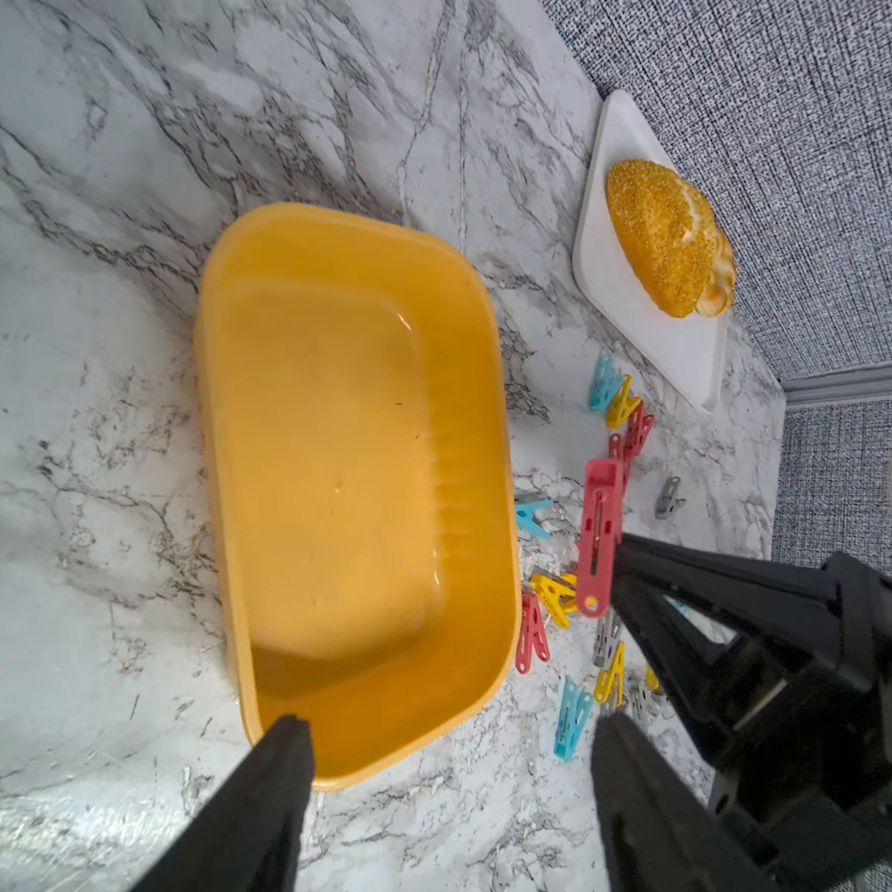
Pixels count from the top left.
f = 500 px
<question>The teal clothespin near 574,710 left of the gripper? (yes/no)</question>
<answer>no</answer>
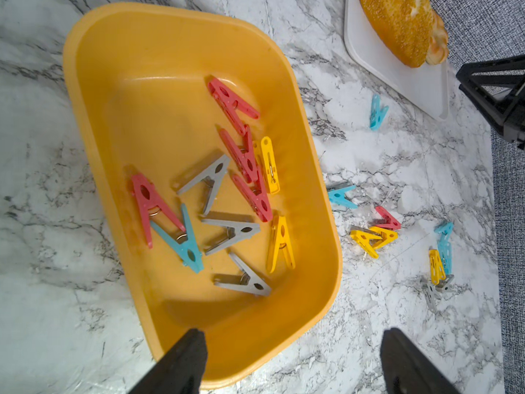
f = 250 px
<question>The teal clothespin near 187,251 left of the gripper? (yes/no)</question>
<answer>yes</answer>
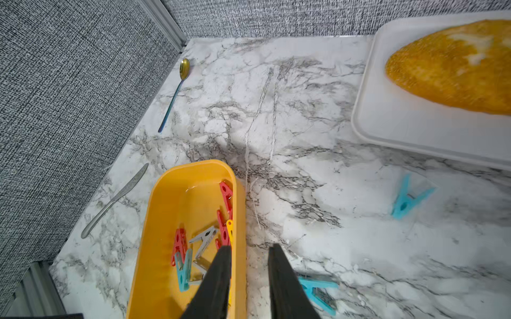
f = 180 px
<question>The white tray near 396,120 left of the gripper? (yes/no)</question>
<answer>no</answer>
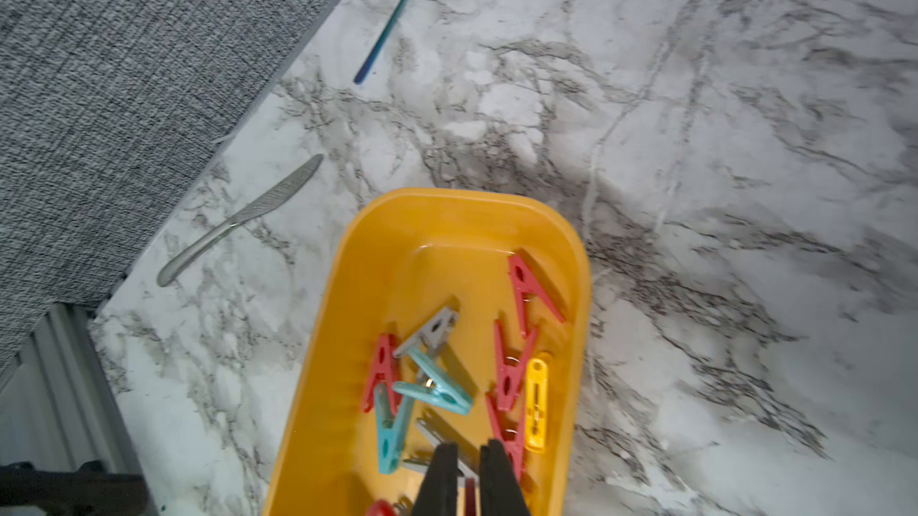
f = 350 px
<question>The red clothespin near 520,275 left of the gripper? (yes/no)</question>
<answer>no</answer>
